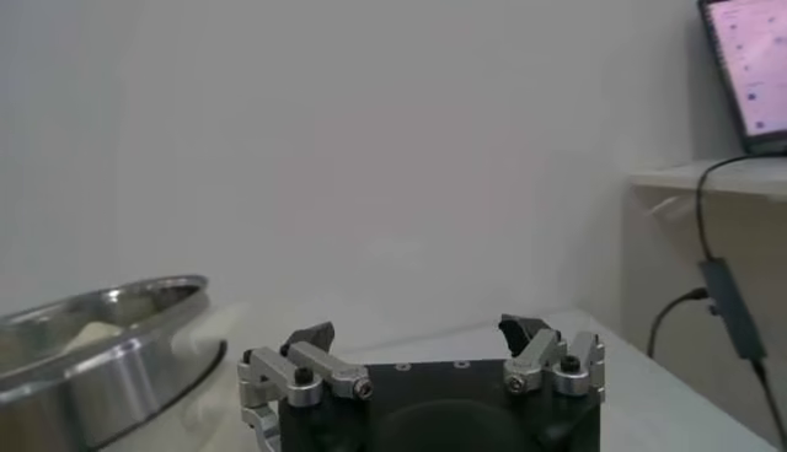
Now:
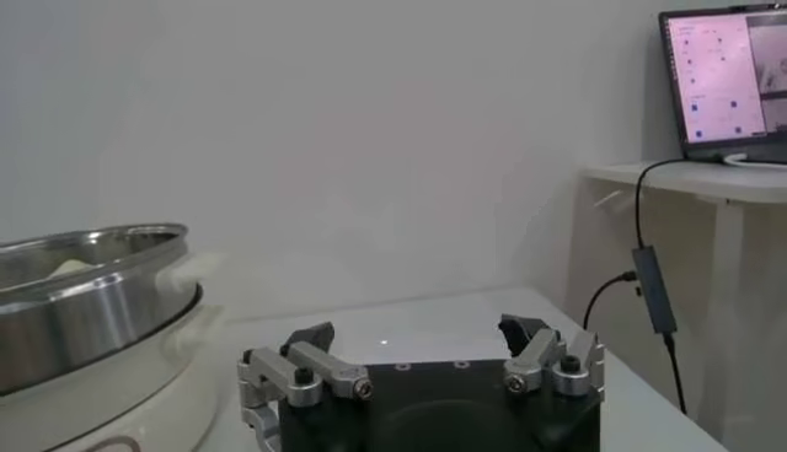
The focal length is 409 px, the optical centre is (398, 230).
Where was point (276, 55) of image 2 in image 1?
[292, 94]
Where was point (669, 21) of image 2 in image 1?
[710, 6]
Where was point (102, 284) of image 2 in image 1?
[120, 353]
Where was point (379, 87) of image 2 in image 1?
[399, 114]
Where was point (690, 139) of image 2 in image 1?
[750, 131]
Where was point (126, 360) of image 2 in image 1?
[147, 434]
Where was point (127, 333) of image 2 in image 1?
[148, 404]
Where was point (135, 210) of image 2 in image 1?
[167, 262]
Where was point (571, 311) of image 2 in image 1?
[629, 335]
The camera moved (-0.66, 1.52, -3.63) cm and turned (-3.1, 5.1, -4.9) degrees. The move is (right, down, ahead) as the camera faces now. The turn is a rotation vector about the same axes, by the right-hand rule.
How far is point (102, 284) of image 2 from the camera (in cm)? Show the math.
Same point in image 1: (120, 353)
Lens distortion: small
With the camera's turn undone = (120, 353) rotated by (3.1, -5.1, 4.9) degrees = (58, 310)
Shift in x = 58 - 102 = -44 px
Pixels from centre = 58 - 398 = -340 px
Depth = (focal length * move right - pixels from centre * move ahead) / shift = (409 * (-0.66) - (-340) * (-3.63)) / (-44) = (-269.94 - 1234.2) / (-44) = -1504.14 / (-44) = 34.2 cm
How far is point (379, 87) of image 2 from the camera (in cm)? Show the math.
Same point in image 1: (399, 114)
Lens distortion: small
With the camera's turn undone = (399, 114) rotated by (3.1, -5.1, 4.9) degrees = (373, 88)
Shift in x = 373 - 379 = -6 px, too small to triangulate
Estimated depth: about 66.6 cm
